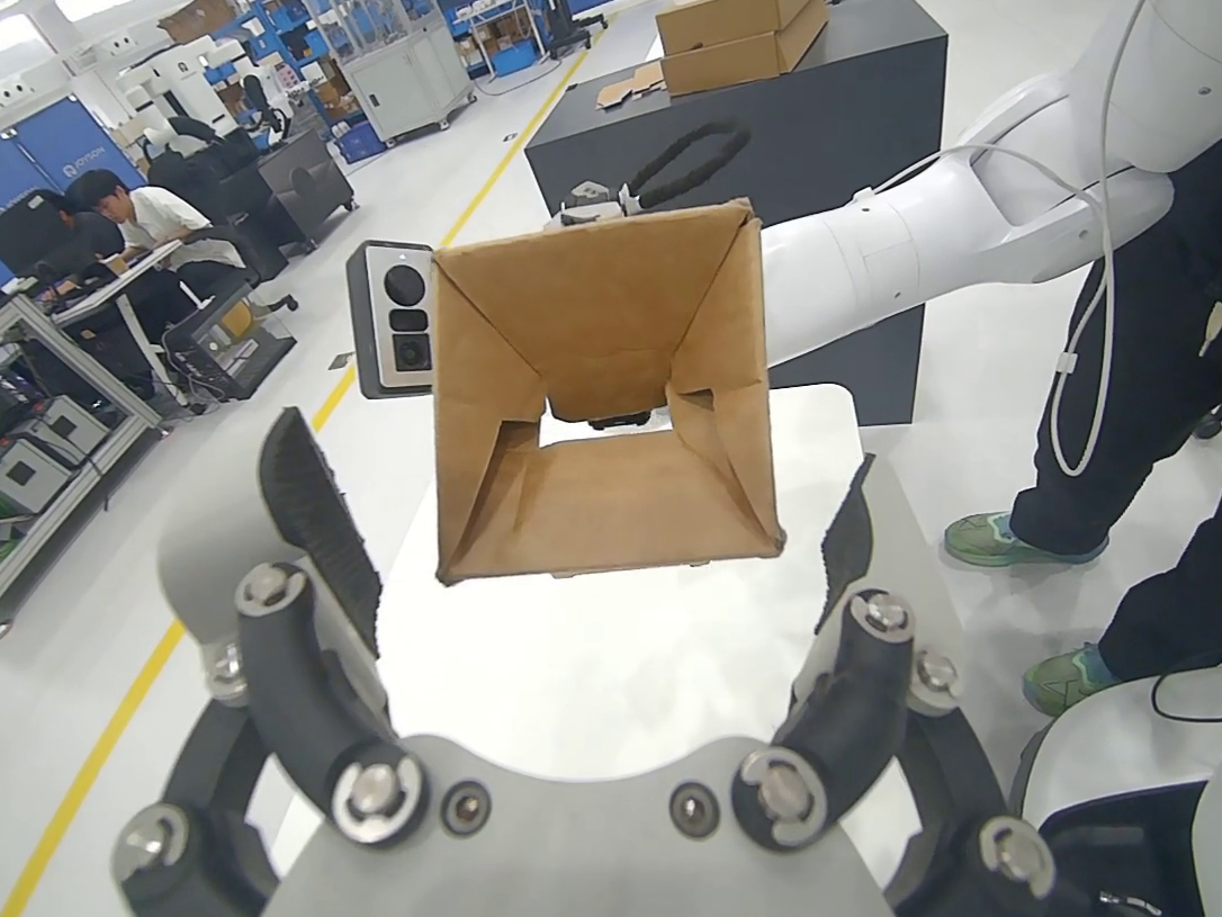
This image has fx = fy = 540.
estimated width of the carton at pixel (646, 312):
7.6 cm
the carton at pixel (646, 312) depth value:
13.7 cm
